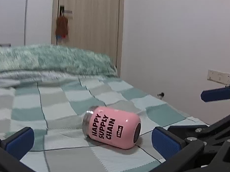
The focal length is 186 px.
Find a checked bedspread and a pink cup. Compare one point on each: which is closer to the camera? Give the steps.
Checked bedspread: pixel (0, 105), depth ≈ 54.5 cm
Pink cup: pixel (112, 130), depth ≈ 35.9 cm
Depths: 35.9 < 54.5
Answer: pink cup
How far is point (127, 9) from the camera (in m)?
2.196
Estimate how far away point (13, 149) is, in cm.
10.3
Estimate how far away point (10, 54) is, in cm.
82.9
